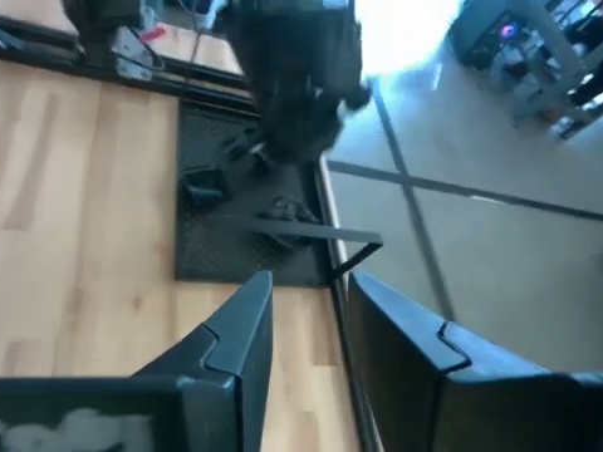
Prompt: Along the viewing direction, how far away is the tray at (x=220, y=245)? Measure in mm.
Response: 579 mm

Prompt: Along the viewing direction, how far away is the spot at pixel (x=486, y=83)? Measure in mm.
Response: 3423 mm

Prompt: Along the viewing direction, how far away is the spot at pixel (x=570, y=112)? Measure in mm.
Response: 3268 mm

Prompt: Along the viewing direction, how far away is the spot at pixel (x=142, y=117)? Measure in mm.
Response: 633 mm

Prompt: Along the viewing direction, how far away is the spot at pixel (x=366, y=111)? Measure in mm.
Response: 2472 mm

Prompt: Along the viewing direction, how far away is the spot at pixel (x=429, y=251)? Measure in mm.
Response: 2068 mm

